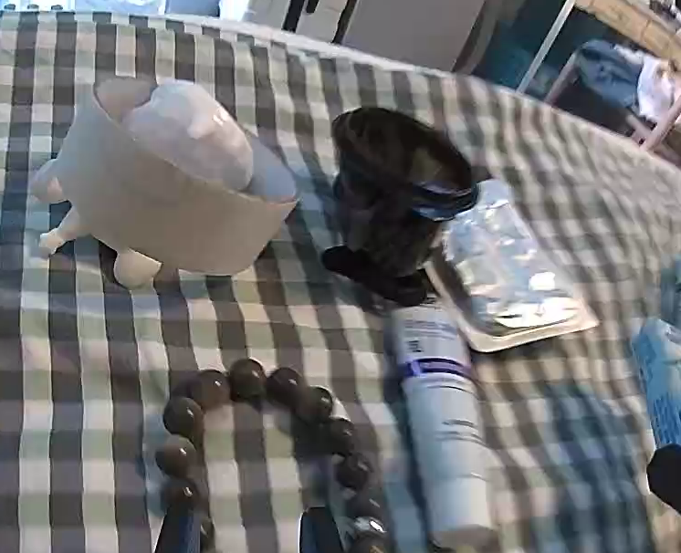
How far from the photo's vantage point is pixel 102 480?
0.137 metres

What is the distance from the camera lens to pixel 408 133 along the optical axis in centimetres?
22.2

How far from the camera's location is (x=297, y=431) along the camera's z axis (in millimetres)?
168

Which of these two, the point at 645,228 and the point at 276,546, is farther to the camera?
the point at 645,228

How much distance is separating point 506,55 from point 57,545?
6.764 feet

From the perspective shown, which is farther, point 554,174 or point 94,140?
point 554,174

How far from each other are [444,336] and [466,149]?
123mm

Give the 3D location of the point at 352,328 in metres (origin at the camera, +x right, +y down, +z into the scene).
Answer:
(0.004, 0.019, 0.201)

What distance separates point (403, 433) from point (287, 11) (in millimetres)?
1452

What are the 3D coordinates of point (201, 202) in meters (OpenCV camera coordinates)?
(-0.038, -0.022, 0.155)

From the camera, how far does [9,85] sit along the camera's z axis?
0.667ft

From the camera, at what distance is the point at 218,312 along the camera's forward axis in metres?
0.184

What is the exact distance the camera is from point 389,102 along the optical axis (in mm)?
279

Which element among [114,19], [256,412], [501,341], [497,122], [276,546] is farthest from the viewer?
[497,122]

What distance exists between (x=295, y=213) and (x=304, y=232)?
1.1 cm

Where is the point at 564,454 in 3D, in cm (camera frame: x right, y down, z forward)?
(9.0, 6.5, 20.0)

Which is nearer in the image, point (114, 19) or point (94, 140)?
point (94, 140)

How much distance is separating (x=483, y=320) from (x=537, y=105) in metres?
0.174

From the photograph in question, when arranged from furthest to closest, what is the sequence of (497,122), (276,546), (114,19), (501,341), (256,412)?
(497,122)
(114,19)
(501,341)
(256,412)
(276,546)

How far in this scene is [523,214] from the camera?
0.282m

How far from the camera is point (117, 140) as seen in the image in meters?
0.145

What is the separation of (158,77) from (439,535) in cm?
21.8

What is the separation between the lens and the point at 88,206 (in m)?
0.152
